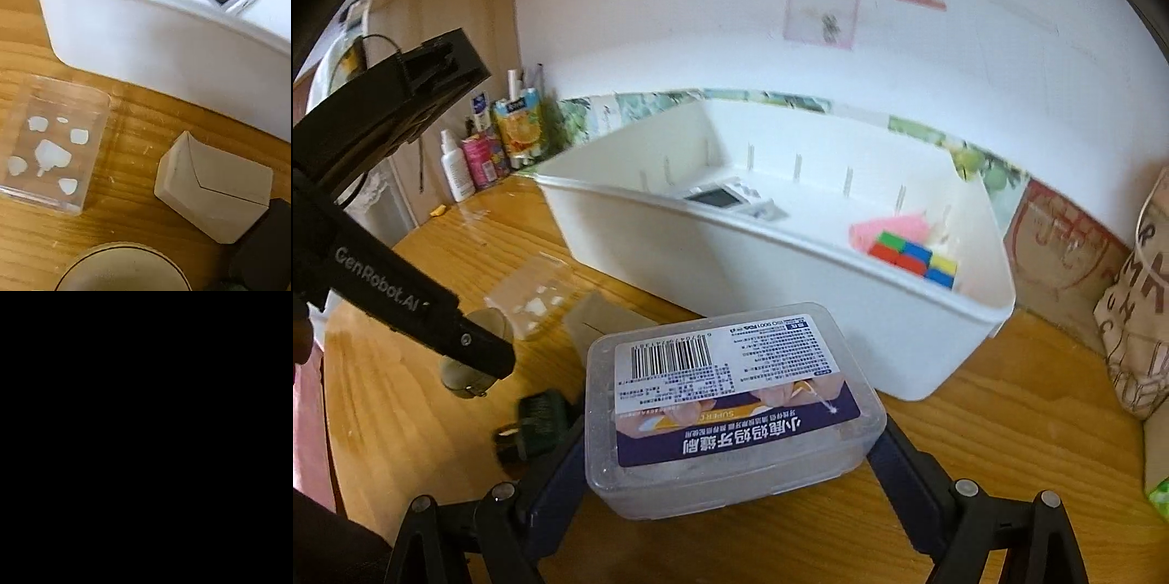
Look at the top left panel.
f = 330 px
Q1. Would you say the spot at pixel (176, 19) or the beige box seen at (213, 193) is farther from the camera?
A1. The beige box seen at (213, 193).

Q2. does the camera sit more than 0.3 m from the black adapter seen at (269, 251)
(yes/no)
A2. No.

